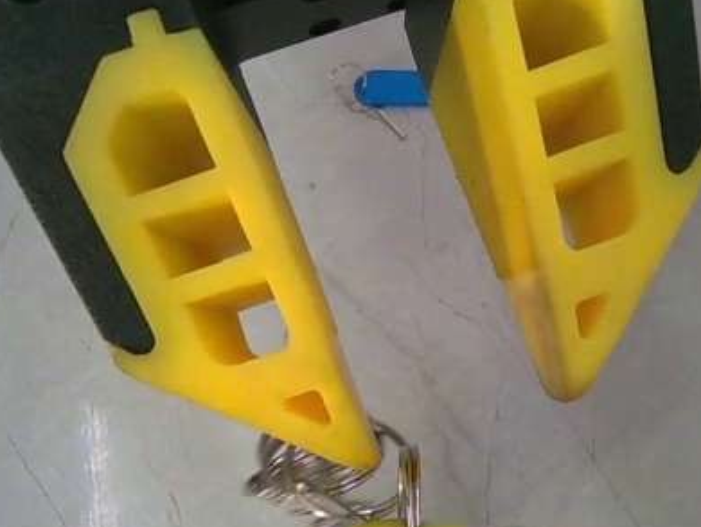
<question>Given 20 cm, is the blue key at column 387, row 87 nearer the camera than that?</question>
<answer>No</answer>
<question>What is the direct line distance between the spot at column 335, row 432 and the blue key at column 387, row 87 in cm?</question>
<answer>28.2 cm</answer>
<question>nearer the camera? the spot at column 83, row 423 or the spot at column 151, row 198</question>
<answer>The spot at column 151, row 198</answer>
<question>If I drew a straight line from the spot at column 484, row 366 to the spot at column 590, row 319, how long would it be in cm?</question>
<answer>19.7 cm</answer>
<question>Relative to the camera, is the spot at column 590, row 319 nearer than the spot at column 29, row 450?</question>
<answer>Yes</answer>
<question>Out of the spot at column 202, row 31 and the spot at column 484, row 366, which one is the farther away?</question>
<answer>The spot at column 484, row 366</answer>
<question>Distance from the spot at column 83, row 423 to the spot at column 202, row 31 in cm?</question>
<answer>24.6 cm</answer>
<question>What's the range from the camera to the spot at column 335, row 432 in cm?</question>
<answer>9.5 cm</answer>
